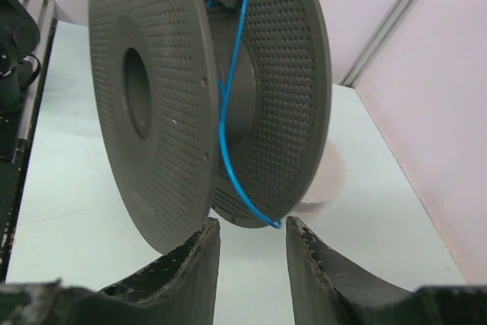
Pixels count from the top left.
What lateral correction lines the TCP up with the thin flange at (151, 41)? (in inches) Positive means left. 2.0
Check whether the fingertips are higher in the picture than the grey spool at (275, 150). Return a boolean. false
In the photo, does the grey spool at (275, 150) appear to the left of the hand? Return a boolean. false
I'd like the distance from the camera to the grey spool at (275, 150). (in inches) 8.1
